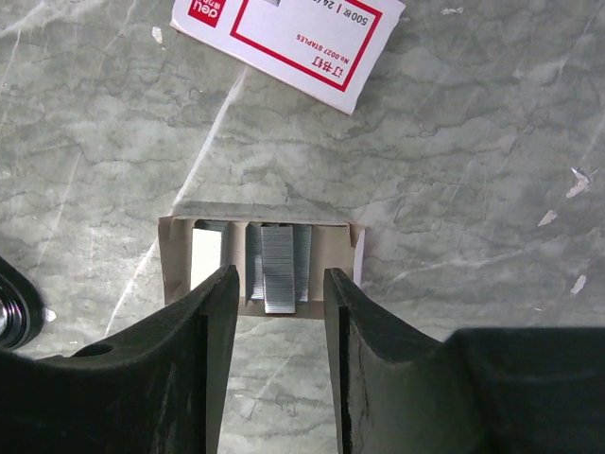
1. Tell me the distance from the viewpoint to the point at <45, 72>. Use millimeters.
152
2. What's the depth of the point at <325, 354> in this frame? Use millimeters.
180
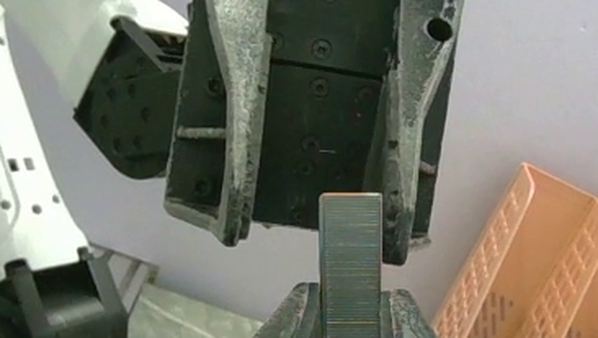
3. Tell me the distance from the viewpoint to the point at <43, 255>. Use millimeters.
434
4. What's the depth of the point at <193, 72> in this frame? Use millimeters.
215
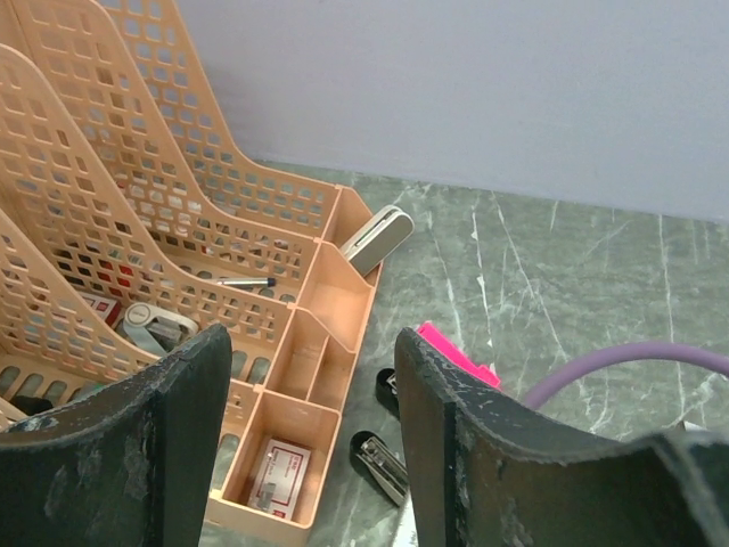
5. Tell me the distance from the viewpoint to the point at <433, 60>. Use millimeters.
563
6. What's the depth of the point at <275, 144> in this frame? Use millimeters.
656
